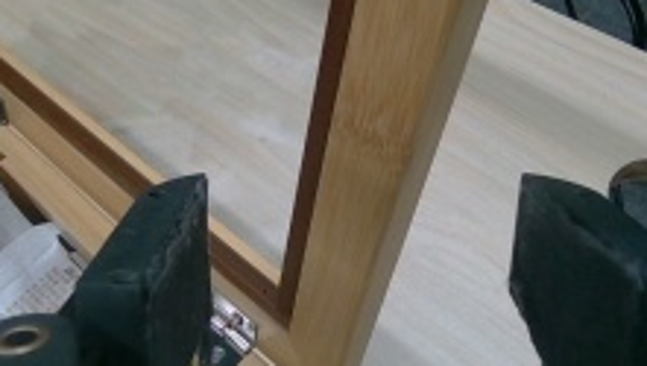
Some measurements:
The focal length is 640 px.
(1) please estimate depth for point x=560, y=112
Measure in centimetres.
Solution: 32.4 cm
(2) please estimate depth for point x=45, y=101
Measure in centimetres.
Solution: 22.2 cm
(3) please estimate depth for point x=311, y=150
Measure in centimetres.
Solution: 13.2 cm
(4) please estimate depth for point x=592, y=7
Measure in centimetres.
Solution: 127.1 cm
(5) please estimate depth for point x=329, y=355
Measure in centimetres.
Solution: 16.3 cm
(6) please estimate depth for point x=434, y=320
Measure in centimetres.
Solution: 26.5 cm
